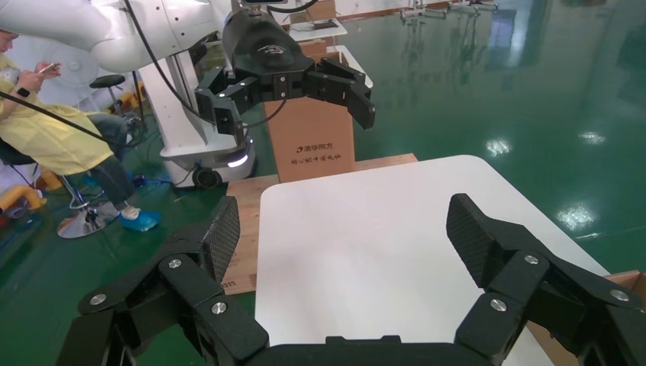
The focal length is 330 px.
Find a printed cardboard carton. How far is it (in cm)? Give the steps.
Location: (312, 146)
Opposite edges: (271, 143), (353, 131)
Apparent size = sqrt((353 - 271)^2 + (143 - 131)^2) = 83 px
True size: about 35.6 cm
Depth = focal length * true size / apparent size = 330 * 35.6 / 83 = 141.5 cm
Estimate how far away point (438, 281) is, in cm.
54.0
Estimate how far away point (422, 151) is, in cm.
198.5
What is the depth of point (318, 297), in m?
0.523
